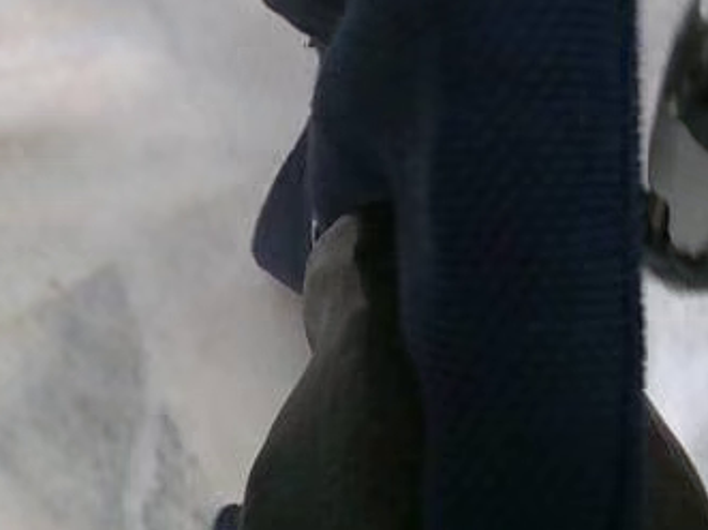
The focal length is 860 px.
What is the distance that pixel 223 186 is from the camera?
2.440 feet

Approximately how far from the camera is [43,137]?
0.746 metres

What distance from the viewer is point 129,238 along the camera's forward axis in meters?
0.736

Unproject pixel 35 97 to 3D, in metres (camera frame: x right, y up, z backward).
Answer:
(-0.279, 0.148, -0.751)

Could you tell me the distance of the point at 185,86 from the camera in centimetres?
75.6

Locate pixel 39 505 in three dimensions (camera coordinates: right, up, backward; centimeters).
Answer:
(-25.3, -19.4, -70.6)

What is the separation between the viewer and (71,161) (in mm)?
744

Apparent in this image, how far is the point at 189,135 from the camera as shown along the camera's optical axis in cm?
74.9

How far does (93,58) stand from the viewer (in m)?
0.758

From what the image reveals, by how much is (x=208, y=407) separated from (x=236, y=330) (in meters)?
0.067

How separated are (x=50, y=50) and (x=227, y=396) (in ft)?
1.135

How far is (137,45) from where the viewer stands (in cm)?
76.0

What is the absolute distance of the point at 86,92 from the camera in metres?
0.753

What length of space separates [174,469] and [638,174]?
2.277 ft

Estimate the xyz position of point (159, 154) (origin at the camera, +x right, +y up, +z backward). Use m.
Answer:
(-0.168, 0.097, -0.746)
